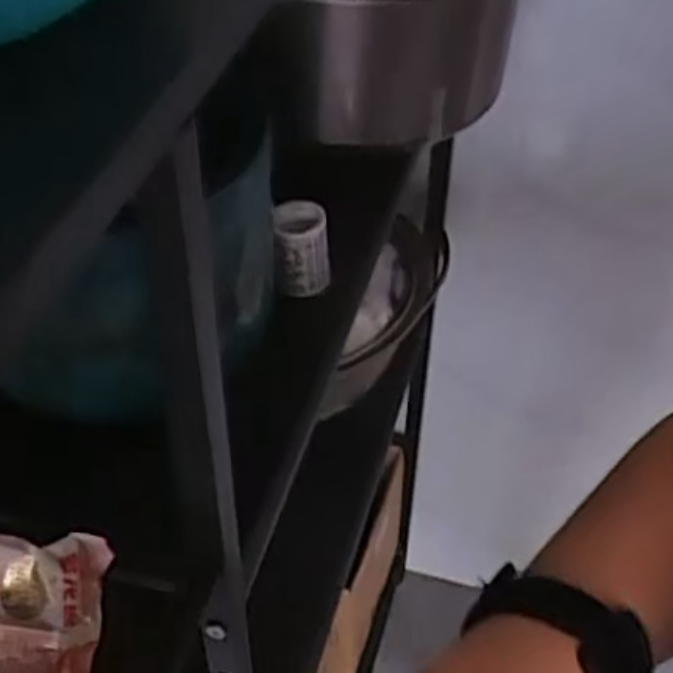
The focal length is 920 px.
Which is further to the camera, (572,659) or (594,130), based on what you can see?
(594,130)

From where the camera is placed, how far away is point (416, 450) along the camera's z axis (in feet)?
4.12

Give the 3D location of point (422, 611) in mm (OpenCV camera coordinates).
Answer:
(127, 407, 1343)

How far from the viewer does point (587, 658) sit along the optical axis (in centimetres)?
31.3

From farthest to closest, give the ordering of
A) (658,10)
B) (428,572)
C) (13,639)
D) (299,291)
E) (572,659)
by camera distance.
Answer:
(428,572), (658,10), (299,291), (13,639), (572,659)

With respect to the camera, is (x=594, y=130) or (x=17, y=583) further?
(x=594, y=130)

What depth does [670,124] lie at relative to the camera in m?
1.41

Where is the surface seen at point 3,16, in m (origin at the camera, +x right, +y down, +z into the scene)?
(-0.085, -0.082, 0.235)

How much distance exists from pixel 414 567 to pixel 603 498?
103.6 cm

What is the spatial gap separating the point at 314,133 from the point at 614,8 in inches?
28.52

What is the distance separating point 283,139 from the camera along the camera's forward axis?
590 millimetres

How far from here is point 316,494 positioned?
101.2cm

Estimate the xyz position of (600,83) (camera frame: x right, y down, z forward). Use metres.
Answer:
(0.346, -0.331, 1.231)

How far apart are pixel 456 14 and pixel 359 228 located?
0.17 meters

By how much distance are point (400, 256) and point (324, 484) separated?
0.28 metres

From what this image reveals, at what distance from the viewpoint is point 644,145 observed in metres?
1.39

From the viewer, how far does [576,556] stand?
1.219 ft

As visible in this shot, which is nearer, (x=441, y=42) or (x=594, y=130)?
(x=441, y=42)

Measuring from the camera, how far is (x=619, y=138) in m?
1.34

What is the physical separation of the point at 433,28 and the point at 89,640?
415 millimetres

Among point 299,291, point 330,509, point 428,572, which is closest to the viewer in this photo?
point 299,291

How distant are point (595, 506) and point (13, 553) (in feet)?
0.83

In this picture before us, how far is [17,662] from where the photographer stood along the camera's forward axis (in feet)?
1.25
